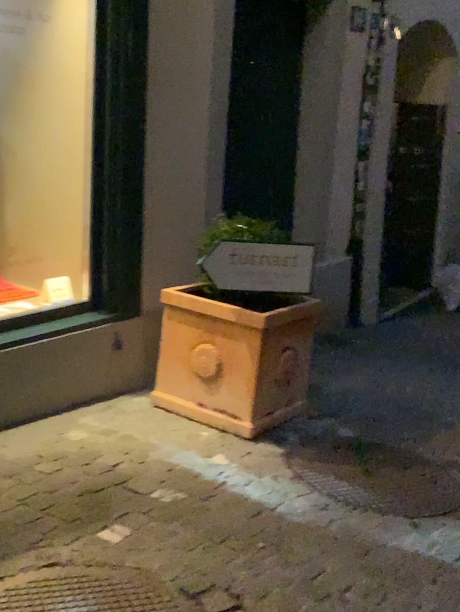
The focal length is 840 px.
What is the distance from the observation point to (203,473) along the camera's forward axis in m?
3.29

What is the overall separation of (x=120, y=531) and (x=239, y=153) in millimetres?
2723

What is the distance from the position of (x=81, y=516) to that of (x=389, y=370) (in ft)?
8.60

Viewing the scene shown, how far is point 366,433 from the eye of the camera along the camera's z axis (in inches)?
155

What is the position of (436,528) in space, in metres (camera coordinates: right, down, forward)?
(0.72, 0.77, 3.05)

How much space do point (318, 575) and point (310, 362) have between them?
2461 mm

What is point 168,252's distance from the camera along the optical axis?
4.38 m

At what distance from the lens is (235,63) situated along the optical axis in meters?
4.65

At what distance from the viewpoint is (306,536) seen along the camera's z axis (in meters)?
2.88

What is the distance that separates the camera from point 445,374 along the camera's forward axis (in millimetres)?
5015

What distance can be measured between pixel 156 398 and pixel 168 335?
0.31m

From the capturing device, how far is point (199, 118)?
4.37 m

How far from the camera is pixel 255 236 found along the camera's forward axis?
148 inches

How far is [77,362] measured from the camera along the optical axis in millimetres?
3870

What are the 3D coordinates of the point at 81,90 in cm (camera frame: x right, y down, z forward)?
(-69, -100, 383)

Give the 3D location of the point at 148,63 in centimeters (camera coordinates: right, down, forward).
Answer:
(-39, -118, 398)
